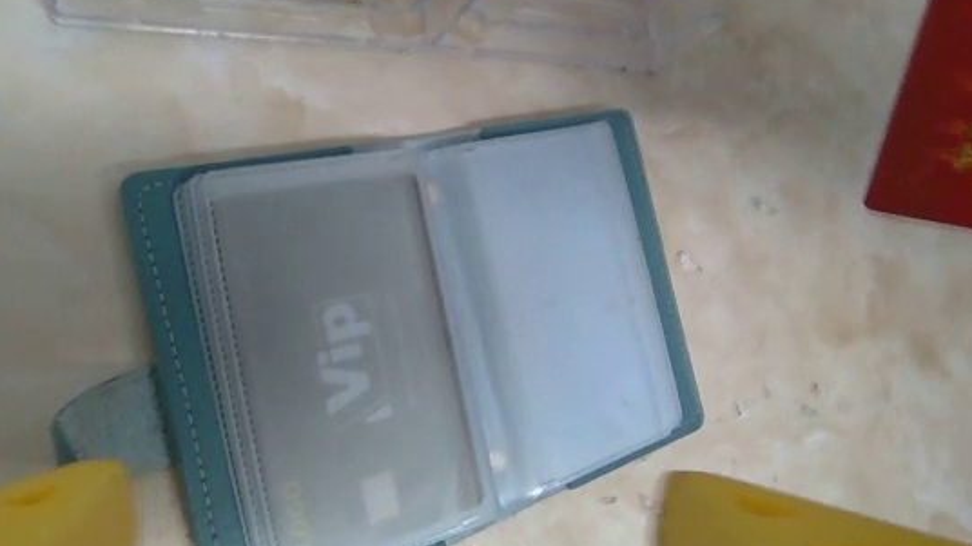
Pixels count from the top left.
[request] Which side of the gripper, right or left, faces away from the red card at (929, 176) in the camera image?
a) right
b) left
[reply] b)
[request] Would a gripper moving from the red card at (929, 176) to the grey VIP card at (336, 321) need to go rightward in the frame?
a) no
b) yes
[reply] a)
